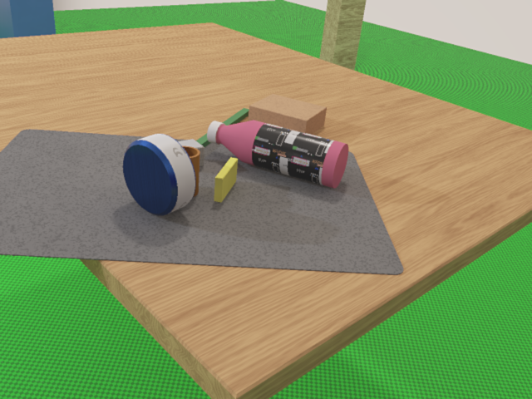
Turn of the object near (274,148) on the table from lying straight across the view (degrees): 25
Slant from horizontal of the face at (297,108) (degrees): 0
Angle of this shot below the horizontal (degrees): 29
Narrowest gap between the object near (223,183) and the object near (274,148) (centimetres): 3.4
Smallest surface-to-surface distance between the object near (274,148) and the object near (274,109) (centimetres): 9.4
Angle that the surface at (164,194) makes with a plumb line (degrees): 0
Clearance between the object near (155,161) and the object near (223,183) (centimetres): 4.0
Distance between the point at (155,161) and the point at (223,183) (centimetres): 9.5
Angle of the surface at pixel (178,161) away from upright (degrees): 41
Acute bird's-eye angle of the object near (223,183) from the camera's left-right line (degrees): 76
